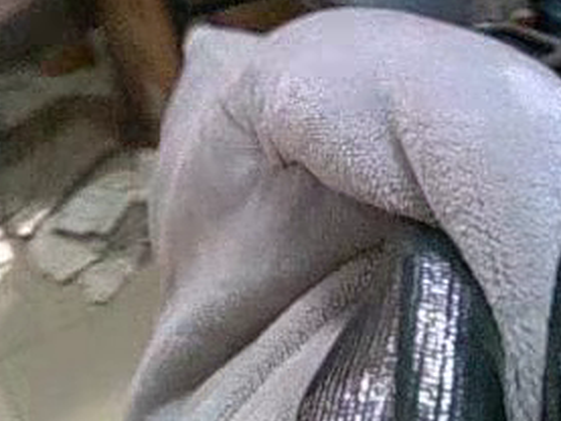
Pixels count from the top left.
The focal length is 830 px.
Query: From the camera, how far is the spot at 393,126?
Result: 9.3 cm
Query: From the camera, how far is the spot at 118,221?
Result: 144.6 cm
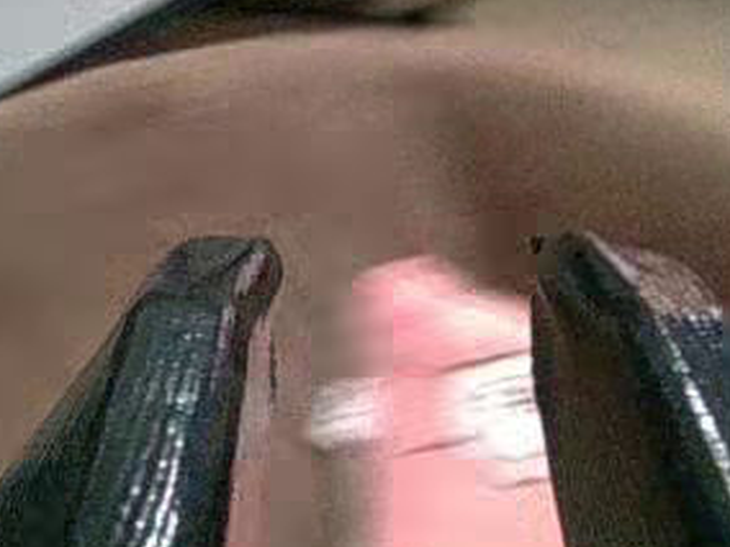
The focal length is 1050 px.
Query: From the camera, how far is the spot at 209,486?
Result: 6.6 cm
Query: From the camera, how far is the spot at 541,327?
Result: 10.2 cm
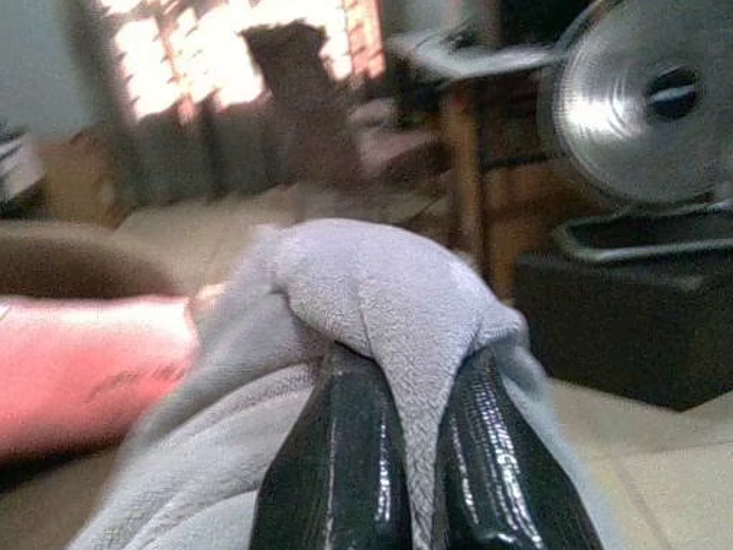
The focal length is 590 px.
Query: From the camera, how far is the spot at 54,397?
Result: 73.5 cm
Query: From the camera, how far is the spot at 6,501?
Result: 75.9 cm
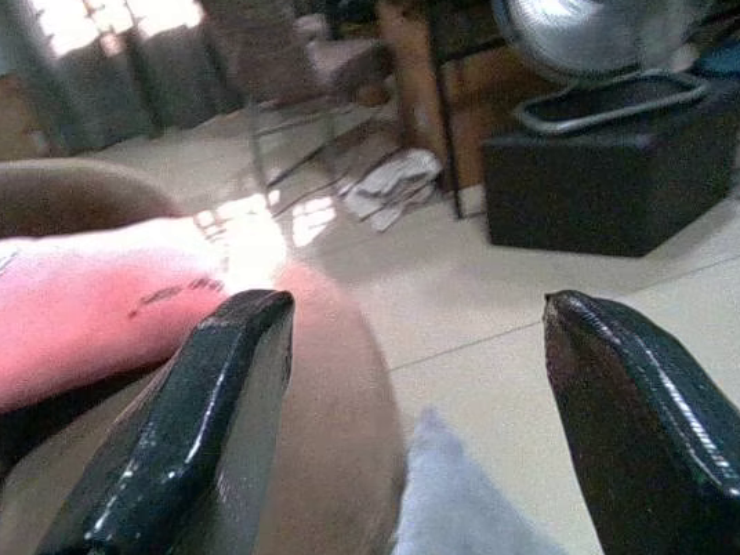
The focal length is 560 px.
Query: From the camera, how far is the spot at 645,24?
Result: 113.0 cm
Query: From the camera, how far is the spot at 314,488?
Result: 58.1 cm
